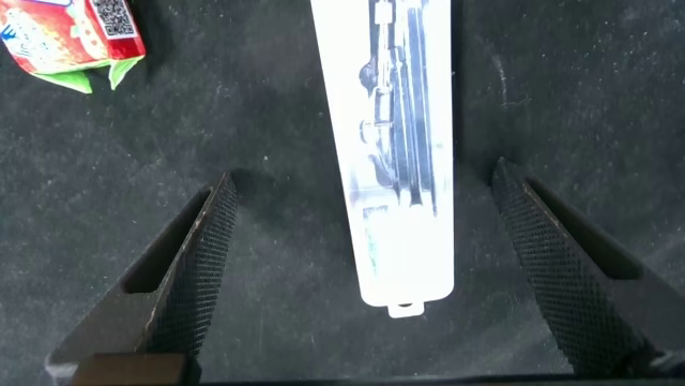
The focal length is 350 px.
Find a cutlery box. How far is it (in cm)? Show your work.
Pixel: (398, 150)
Opposite edges: (338, 159), (453, 156)
Size in the image = √((453 − 338)² + (159 − 156)²) = 115 px
Physical size ≈ 3.4 cm
Depth = focal length × physical size ÷ size in the image = 350 × 3.4 ÷ 115 = 10.3 cm
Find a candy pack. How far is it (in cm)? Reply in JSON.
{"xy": [70, 39], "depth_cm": 8.6}
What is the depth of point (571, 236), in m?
0.08
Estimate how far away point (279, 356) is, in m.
0.16
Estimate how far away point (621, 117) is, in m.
0.11
